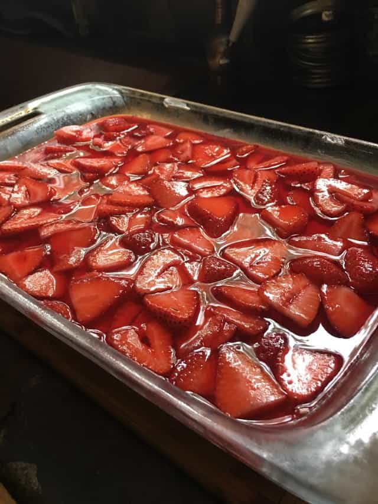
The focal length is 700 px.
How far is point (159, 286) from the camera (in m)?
0.362
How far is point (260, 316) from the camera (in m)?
0.343
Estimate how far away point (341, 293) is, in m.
0.348
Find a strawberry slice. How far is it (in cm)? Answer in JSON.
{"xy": [244, 386], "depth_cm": 30.3}
